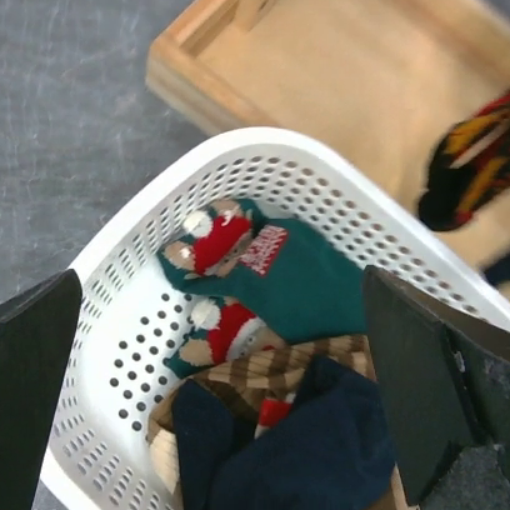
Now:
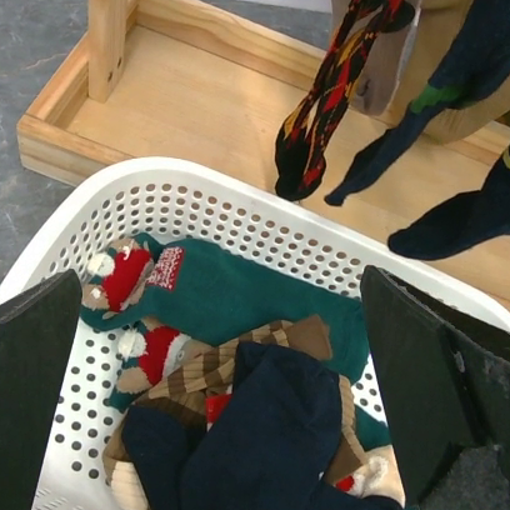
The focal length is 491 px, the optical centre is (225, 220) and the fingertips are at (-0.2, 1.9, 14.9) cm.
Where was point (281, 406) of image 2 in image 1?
[338, 441]
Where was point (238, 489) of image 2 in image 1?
[269, 503]
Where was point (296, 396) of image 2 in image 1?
[357, 434]
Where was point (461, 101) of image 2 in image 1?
out of view
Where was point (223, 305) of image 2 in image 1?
[309, 303]
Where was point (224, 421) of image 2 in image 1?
[275, 436]
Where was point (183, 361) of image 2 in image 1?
[251, 348]
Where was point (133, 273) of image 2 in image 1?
[227, 241]
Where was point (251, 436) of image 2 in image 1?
[298, 459]
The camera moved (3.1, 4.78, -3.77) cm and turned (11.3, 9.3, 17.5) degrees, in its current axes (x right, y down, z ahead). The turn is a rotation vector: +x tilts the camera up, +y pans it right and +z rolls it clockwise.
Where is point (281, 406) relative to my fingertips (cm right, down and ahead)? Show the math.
Match in image 1: (338, 441)
Lens distortion: small
Without the rotation = (338, 441) rotated by (-11.3, -9.3, -17.5) degrees = (345, 520)
Parallax in y = 520 - 406 = 114 px
Pixels from centre = 520 - 220 = 300 px
Depth = (focal length * move down - pixels from centre * move ahead) / parallax = (491 * 4.78 - 300 * (-3.77)) / 114 = (2346.98 - (-1131)) / 114 = 3477.98 / 114 = 30.5 cm
Right of the camera = (x - centre x) * depth / focal length = (281 - 225) * 30.5 / 491 = 3.5 cm
Down from the camera = (y - centre y) * depth / focal length = (406 - 220) * 30.5 / 491 = 11.6 cm
From the fingertips = (right, down, depth) - fingertips = (3.5, 11.6, 30.5) - (-0.2, 1.9, 14.9) = (3.7, 9.7, 15.6) cm
Is that point where the fingertips would close? no
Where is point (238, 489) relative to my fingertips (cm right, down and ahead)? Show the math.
Match in image 1: (269, 503)
Lens distortion: small
Without the rotation = (269, 503) rotated by (-11.3, -9.3, -17.5) degrees = (300, 624)
Parallax in y = 624 - 489 = 135 px
Pixels from centre = 624 - 220 = 404 px
Depth = (focal length * move down - pixels from centre * move ahead) / parallax = (491 * 4.78 - 404 * (-3.77)) / 135 = (2346.98 - (-1523.08)) / 135 = 3870.06 / 135 = 28.7 cm
Right of the camera: about 0.7 cm
Down from the camera: about 15.9 cm
From the fingertips = (right, down, depth) - fingertips = (0.7, 15.9, 28.7) - (-0.2, 1.9, 14.9) = (0.9, 14.0, 13.8) cm
Is that point where the fingertips would close? no
